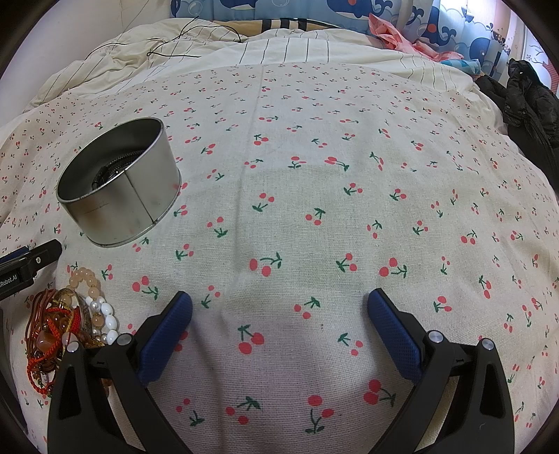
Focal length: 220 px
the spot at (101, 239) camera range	0.111 m
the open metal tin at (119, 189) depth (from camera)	0.095 m
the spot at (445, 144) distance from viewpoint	0.179 m
